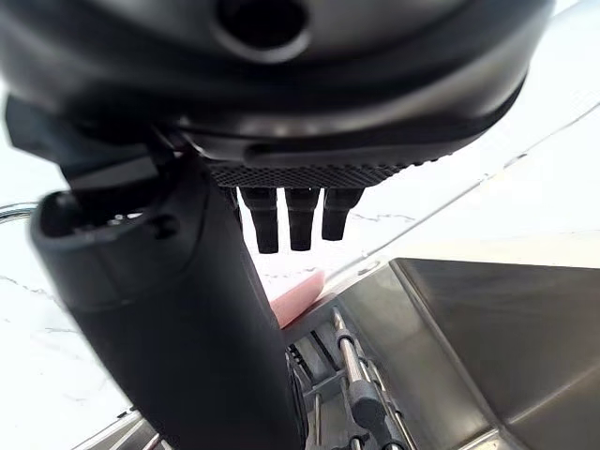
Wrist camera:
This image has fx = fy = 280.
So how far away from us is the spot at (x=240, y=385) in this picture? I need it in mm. Looks like 62 millimetres.
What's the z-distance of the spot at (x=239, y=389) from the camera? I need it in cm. The spot at (x=239, y=389) sits about 6.2 centimetres away.
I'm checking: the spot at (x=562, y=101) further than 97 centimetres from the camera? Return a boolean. false
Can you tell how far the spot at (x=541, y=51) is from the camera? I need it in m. Approximately 0.444 metres.
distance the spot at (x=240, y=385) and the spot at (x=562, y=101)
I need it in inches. Roughly 24.5 inches in a straight line.
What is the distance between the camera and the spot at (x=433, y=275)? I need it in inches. The spot at (x=433, y=275) sits about 10.6 inches away.
